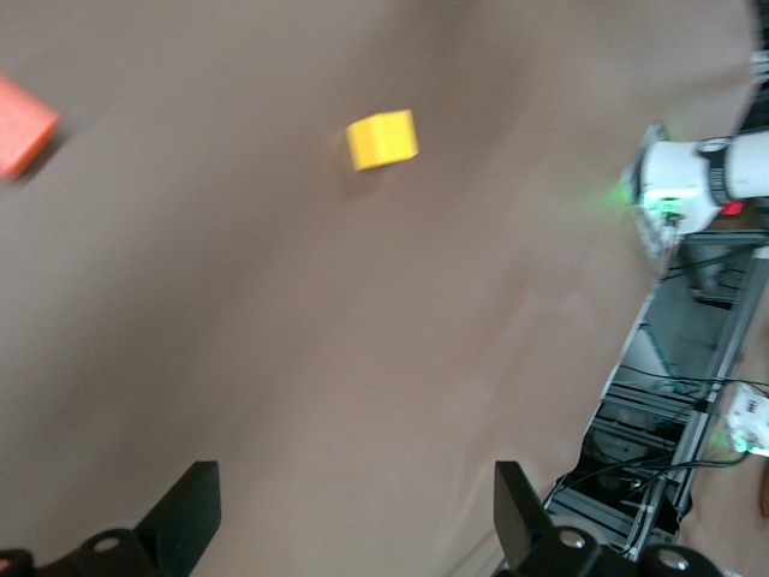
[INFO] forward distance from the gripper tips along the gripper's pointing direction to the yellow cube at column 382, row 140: 0.362 meters
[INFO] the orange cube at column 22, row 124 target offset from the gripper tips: left by 0.247 meters / up by 0.166 meters / forward by 0.175 meters
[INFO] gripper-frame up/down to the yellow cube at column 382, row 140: up by 0.199 meters
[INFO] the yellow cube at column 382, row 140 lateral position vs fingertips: right by 0.004 meters
